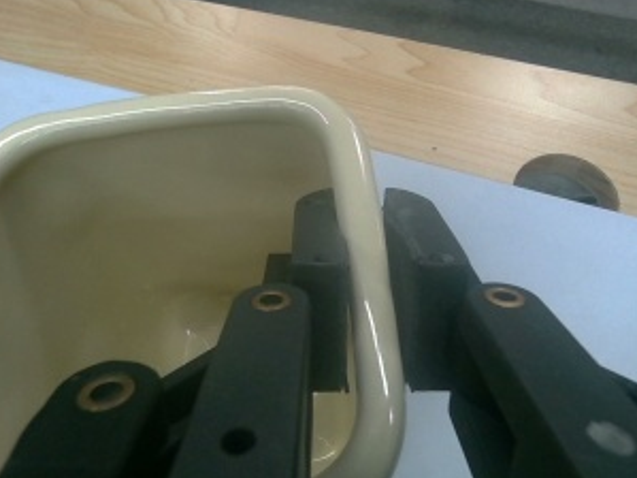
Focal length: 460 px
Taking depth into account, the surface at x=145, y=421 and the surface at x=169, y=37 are 11.8 inches apart.
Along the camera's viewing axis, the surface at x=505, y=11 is 50.7 inches out.
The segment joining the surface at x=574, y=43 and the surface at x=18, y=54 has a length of 52.3 inches.
